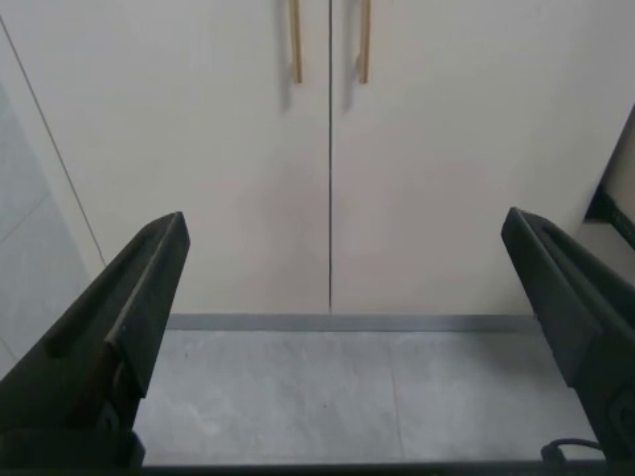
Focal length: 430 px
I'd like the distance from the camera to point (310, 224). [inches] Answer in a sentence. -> From the viewpoint of this photo, point (310, 224) is 28.0 in away.
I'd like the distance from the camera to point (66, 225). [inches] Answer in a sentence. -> From the viewpoint of this photo, point (66, 225) is 28.3 in away.
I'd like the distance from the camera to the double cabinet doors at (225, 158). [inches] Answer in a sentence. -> From the viewpoint of this photo, the double cabinet doors at (225, 158) is 25.0 in away.
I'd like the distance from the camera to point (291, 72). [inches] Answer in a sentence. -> From the viewpoint of this photo, point (291, 72) is 21.7 in away.
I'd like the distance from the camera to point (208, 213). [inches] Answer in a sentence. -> From the viewpoint of this photo, point (208, 213) is 27.6 in away.
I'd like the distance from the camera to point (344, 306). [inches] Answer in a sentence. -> From the viewpoint of this photo, point (344, 306) is 33.2 in away.
